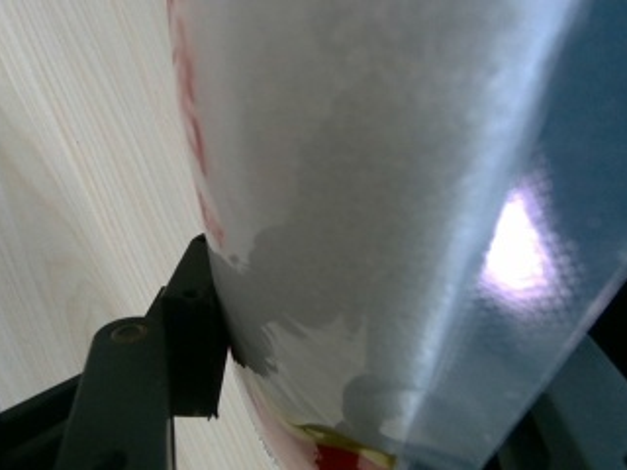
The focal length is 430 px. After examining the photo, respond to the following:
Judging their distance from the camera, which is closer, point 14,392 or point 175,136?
point 14,392

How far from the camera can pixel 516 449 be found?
0.206 ft

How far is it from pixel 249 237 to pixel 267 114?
0.019 m

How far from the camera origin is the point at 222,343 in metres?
0.081

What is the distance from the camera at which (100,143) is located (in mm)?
265

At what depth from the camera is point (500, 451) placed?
2.59 inches

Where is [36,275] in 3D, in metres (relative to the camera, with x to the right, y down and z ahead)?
(-0.130, 0.019, 0.189)

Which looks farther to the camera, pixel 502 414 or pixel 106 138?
pixel 106 138

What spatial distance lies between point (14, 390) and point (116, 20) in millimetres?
296

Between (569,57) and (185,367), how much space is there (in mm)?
71

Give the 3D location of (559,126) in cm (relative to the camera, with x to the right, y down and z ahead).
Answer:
(2.4, -1.1, 4.3)

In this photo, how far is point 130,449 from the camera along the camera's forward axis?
4.8 centimetres

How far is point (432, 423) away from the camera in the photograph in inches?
2.58

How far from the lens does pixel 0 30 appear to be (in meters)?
0.214

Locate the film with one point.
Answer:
(375, 196)

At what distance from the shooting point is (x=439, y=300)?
5.4 cm

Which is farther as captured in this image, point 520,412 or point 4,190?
point 4,190

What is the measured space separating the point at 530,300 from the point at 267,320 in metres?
0.037
